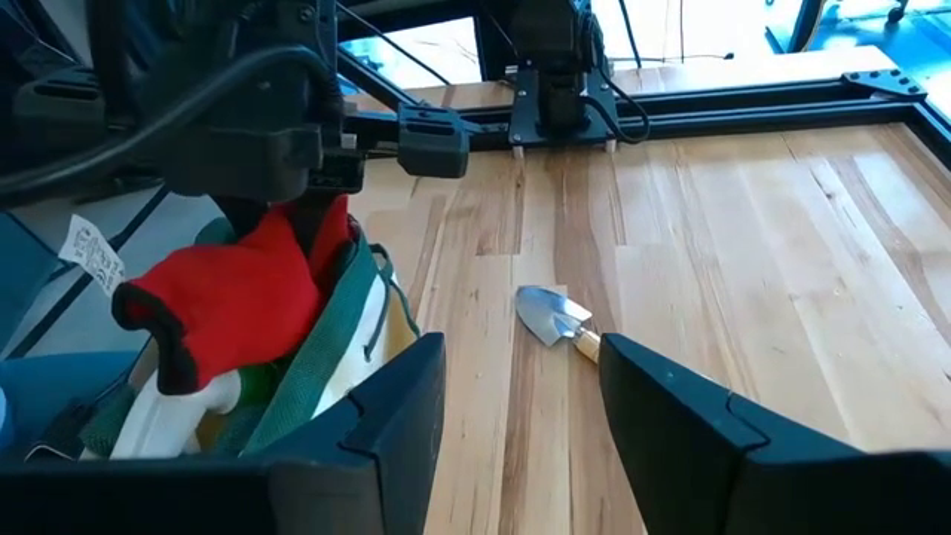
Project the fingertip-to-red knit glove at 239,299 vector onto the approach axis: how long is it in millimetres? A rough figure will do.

Roughly 101 millimetres.

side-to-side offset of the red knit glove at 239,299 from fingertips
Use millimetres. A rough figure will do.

Left 121 millimetres.

